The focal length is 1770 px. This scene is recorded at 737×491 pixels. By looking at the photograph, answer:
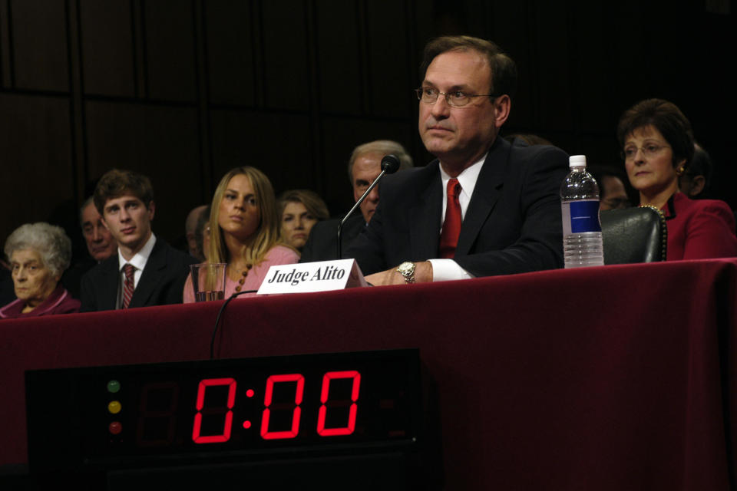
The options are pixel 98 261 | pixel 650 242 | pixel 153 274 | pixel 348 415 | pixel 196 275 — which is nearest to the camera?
pixel 348 415

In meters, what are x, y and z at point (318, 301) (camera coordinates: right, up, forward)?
(-0.08, -0.09, 2.92)

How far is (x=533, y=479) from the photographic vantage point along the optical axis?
2.63 m

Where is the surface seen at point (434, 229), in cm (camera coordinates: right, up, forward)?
(17, 4, 452)

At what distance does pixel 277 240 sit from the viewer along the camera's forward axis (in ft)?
24.8

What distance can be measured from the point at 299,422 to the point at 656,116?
4071 millimetres

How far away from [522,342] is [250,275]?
457cm

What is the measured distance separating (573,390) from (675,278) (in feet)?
0.81

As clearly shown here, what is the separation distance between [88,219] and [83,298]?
218 cm

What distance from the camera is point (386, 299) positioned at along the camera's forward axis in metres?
2.81

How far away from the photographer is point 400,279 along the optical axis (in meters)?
3.73

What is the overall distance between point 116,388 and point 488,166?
7.02ft

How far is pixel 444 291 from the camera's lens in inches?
108

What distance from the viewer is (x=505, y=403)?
8.77 ft

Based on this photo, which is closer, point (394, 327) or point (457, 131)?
point (394, 327)

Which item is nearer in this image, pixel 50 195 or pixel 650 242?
pixel 650 242

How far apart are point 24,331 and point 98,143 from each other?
836 cm

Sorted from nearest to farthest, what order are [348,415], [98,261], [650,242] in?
[348,415], [650,242], [98,261]

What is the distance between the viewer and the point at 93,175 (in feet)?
37.7

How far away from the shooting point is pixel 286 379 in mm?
2633

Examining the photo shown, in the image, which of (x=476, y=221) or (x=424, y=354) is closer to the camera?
(x=424, y=354)

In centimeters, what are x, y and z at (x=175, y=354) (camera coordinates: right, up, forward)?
(-34, -19, 308)

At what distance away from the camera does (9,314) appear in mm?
8172
